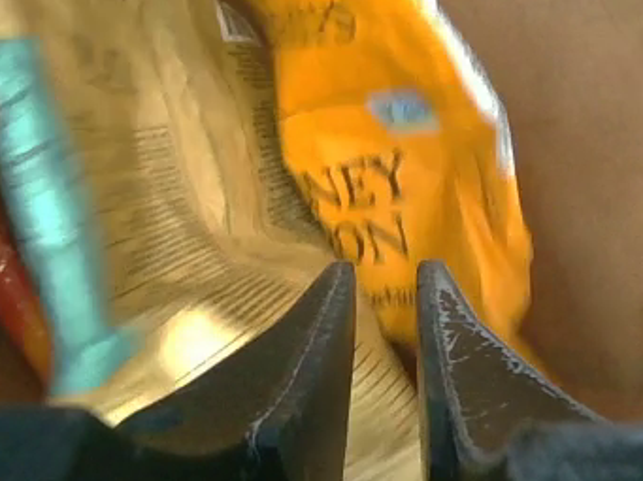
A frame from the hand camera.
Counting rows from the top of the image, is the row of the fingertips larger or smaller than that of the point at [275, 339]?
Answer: smaller
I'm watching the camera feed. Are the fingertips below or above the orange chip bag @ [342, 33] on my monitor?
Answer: below
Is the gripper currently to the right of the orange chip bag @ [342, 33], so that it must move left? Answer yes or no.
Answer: yes
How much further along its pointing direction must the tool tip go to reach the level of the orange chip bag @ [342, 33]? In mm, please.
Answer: 141 millimeters
